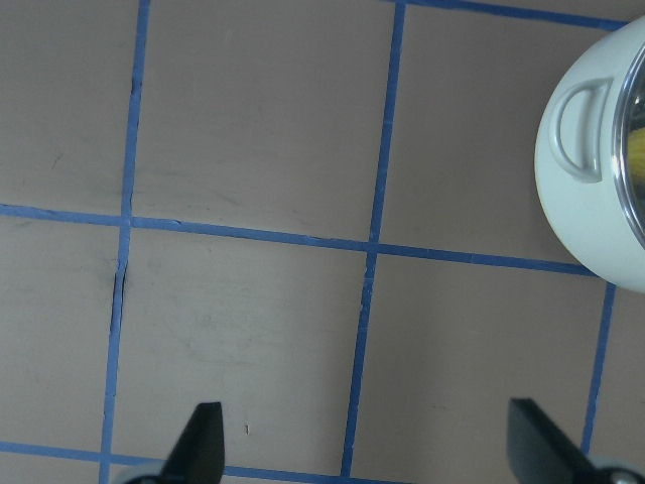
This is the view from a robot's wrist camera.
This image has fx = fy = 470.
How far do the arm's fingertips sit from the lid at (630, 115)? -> 28.5 cm
